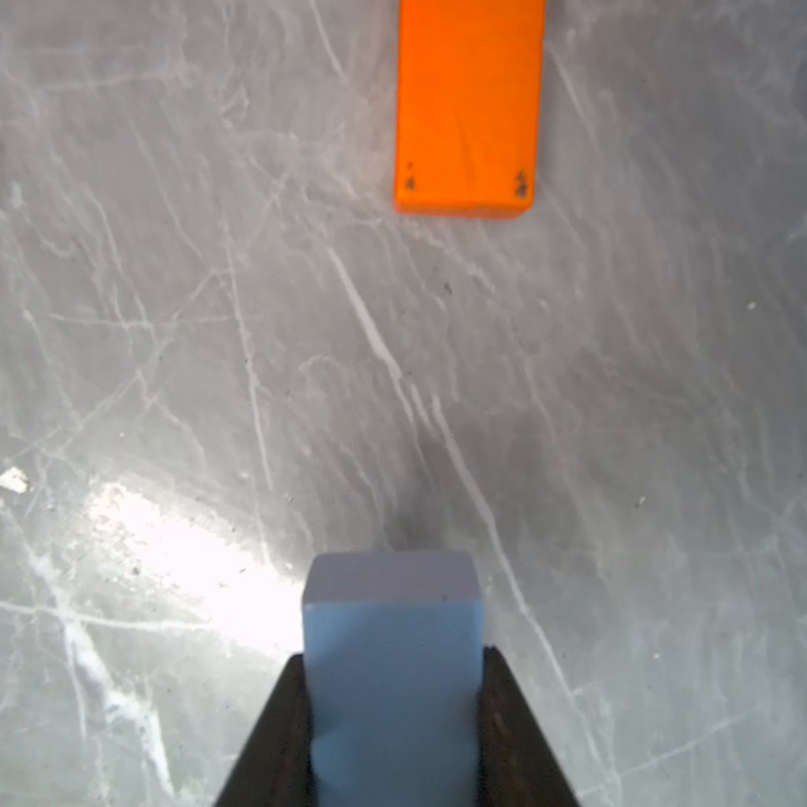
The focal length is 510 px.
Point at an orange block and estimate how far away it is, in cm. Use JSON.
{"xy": [466, 81], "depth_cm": 10.2}
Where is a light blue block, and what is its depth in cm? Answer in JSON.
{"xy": [391, 694], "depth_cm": 8.3}
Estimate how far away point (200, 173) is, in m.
0.115
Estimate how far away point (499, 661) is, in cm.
8.9
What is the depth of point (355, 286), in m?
0.119
